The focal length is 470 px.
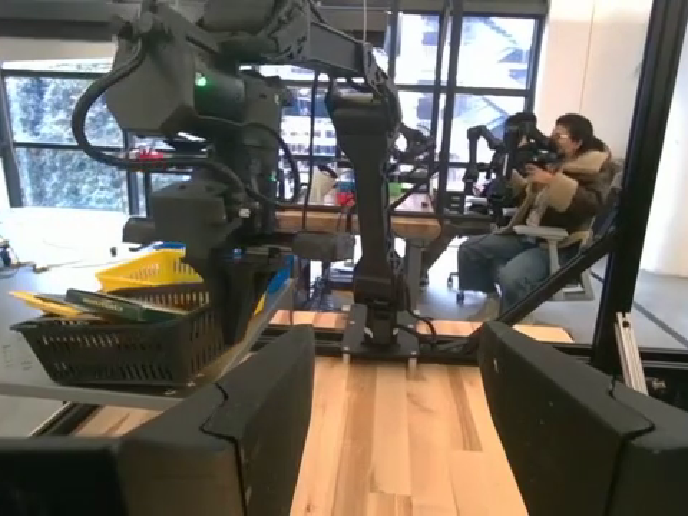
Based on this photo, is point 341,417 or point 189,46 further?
point 341,417

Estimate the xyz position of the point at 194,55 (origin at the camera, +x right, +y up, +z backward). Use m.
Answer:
(-0.093, 0.126, -0.291)

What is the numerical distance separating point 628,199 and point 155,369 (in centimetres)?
65.3

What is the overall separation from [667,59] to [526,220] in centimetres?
176.9

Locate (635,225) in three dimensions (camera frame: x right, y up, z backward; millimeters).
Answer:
(427, 47, -659)

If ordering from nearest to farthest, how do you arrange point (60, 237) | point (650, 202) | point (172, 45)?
1. point (172, 45)
2. point (650, 202)
3. point (60, 237)

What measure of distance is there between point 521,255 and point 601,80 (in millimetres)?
2484

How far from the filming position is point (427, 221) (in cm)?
209.9

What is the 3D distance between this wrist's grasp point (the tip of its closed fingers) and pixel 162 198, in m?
0.268

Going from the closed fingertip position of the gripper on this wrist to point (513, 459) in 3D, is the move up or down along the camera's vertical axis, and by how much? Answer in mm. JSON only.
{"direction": "down", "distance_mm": 19}

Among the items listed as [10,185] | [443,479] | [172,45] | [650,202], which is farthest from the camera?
[10,185]

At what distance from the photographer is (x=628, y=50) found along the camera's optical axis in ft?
12.156

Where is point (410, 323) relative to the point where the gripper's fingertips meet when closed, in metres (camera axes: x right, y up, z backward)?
(0.102, -0.093, -0.695)

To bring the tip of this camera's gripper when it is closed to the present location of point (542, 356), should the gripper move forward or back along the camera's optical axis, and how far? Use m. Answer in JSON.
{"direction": "back", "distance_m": 0.025}

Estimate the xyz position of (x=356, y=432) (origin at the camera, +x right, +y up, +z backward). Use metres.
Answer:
(0.015, -0.215, -0.571)

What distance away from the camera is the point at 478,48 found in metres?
4.048

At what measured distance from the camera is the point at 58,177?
4.642 m

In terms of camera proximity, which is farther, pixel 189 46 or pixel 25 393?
pixel 25 393

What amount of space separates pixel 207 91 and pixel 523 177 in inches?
88.34

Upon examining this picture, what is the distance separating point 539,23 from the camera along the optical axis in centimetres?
388.6

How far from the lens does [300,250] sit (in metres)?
0.351

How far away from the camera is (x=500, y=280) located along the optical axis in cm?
231.1

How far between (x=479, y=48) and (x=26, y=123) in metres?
4.306

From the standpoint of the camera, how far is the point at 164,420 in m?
0.063

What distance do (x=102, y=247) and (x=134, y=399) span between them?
13.790 ft

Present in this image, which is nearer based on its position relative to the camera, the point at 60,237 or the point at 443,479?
the point at 443,479

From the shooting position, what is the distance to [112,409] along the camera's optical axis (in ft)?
1.981
